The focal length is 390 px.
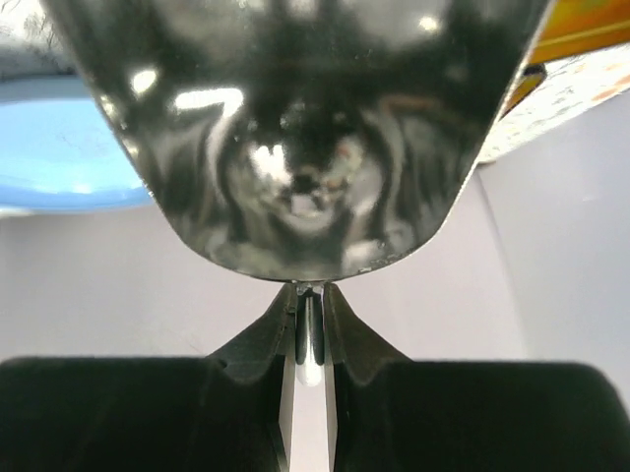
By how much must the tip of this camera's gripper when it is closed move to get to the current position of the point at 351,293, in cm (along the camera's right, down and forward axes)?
(5.7, 6.2, 43.9)

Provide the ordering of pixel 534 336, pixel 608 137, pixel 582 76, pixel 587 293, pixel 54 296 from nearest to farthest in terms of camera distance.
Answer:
1. pixel 582 76
2. pixel 54 296
3. pixel 608 137
4. pixel 587 293
5. pixel 534 336

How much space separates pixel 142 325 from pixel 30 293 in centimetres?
12.9

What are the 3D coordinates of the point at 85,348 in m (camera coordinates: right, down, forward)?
(-0.272, 0.128, 0.453)

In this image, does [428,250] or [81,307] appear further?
[428,250]

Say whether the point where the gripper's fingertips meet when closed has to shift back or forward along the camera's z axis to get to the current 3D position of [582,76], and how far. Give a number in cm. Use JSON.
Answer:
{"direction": "forward", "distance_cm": 23.4}

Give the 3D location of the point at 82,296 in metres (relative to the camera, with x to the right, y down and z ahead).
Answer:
(-0.280, 0.068, 0.461)

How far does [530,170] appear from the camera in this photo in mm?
623

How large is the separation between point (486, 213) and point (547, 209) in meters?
0.115

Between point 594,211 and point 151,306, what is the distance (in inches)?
24.42

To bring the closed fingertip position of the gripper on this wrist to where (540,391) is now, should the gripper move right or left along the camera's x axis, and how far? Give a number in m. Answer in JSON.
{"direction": "right", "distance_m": 0.020}

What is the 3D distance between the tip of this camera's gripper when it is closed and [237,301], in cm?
39.5

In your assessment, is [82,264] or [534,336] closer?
[82,264]

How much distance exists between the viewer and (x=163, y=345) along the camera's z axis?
483mm

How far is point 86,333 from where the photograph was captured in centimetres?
45.6

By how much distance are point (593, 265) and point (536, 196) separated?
0.439 ft

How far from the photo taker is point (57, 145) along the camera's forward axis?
0.281 meters

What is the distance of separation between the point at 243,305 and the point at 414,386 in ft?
1.676

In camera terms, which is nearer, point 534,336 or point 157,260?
point 157,260

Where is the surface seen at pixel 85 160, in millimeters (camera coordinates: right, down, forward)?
(-188, -65, 314)

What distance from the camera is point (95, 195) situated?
357mm

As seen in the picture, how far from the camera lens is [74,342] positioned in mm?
450

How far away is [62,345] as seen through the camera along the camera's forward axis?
44.6cm

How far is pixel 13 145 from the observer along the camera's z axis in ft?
0.872

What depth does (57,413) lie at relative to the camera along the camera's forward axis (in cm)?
3.1

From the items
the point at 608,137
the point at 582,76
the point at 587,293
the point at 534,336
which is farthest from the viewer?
the point at 534,336

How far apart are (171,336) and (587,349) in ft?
1.963
